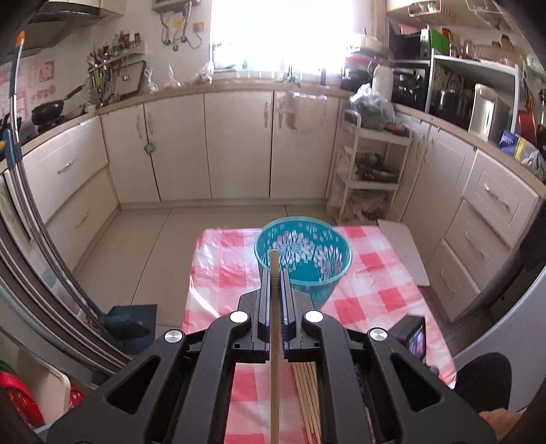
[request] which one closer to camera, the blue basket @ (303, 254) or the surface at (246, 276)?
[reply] blue basket @ (303, 254)
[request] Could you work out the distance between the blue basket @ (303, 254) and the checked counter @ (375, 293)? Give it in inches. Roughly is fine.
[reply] 8
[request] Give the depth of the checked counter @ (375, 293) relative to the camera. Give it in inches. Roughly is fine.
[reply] 16
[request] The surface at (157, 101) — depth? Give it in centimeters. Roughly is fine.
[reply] 90
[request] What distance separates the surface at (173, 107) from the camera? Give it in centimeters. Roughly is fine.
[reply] 94
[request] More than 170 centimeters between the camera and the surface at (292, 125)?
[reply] No.
